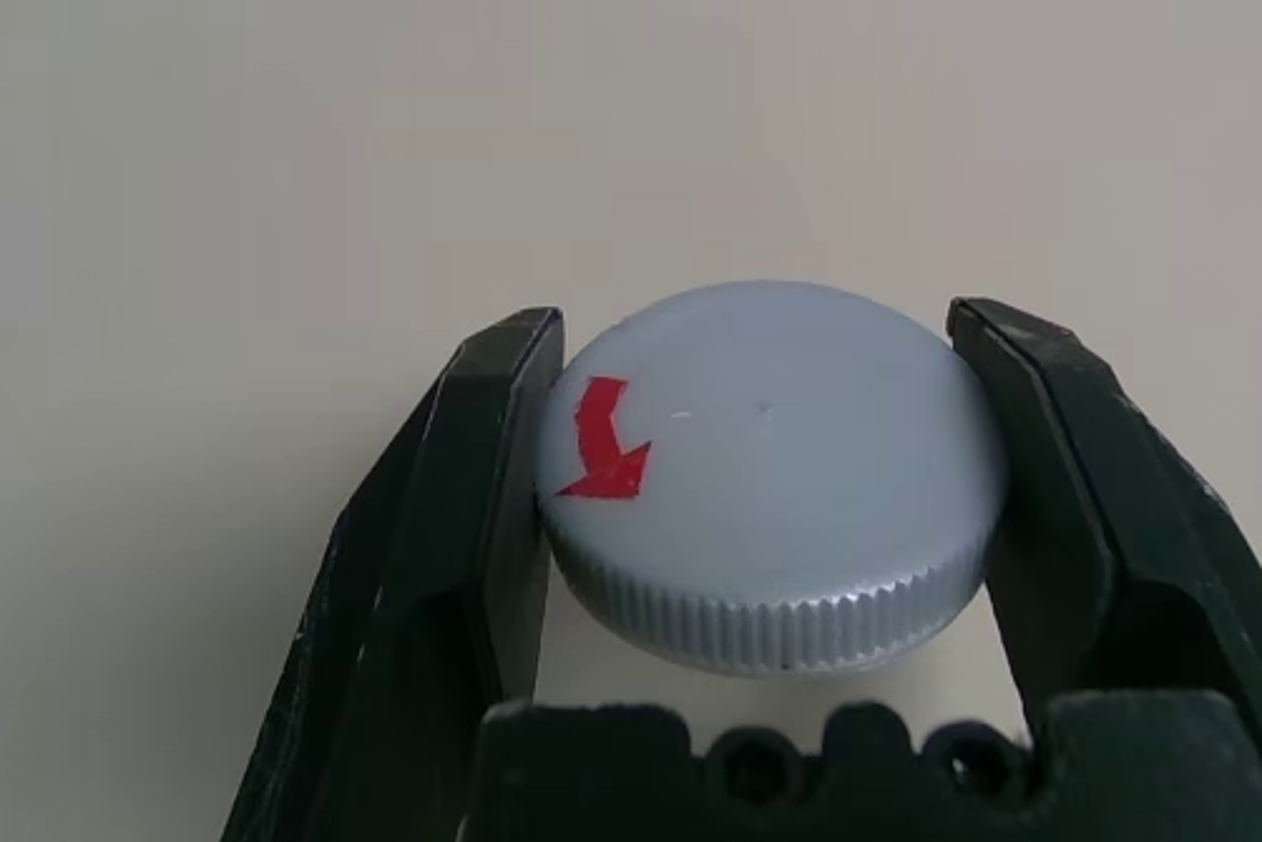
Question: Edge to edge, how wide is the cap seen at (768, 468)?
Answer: 4.6 centimeters

